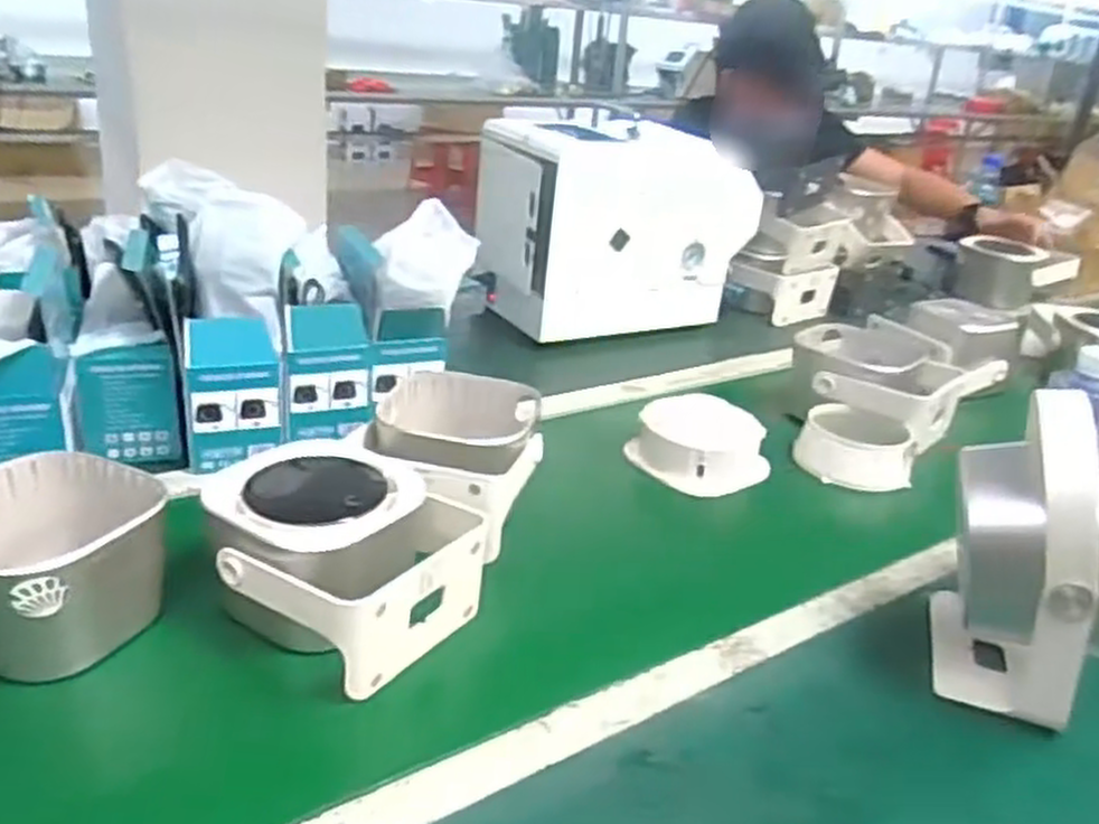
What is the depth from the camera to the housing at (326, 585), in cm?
68.2
